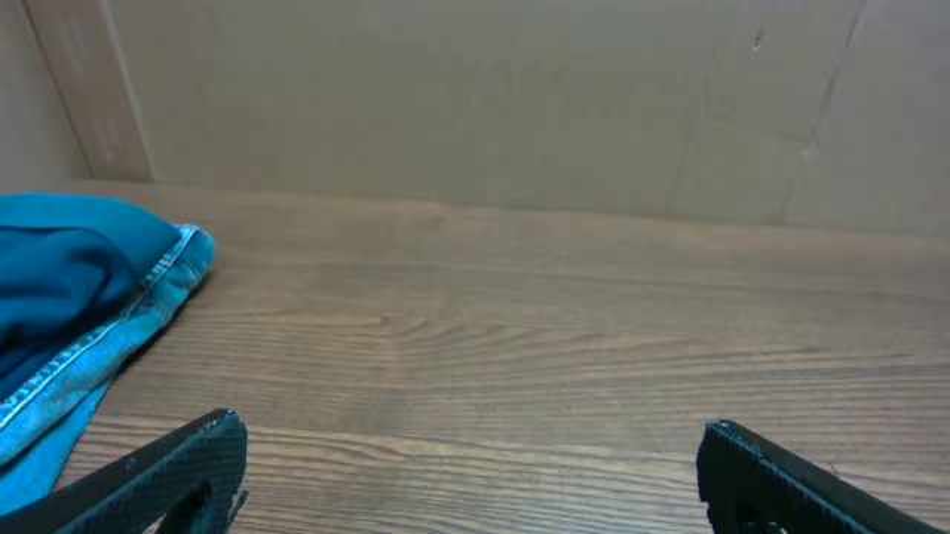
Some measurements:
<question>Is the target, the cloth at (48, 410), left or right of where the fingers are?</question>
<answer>left</answer>
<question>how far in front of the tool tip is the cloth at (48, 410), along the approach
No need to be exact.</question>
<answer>5 inches</answer>
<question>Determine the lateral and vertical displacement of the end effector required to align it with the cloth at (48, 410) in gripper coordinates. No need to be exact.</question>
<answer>left by 10 inches, then down by 5 inches</answer>
